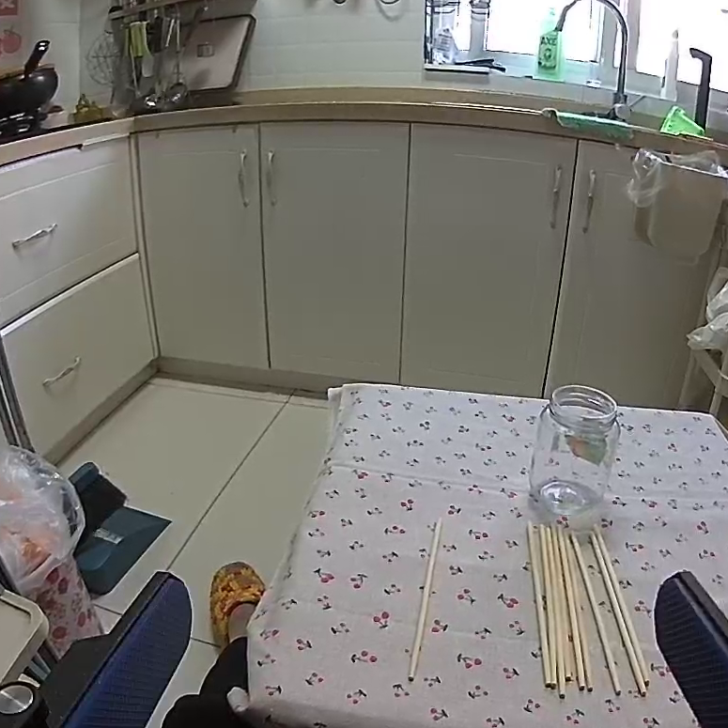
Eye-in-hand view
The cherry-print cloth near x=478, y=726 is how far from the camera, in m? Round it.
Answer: 0.37
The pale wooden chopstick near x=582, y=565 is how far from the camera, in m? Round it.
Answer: 0.52
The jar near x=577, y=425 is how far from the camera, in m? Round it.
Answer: 0.53
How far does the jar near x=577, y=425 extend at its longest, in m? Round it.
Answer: 0.13
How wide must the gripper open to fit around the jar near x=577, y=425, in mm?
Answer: 80
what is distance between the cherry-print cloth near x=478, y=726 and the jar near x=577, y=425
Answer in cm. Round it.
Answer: 29
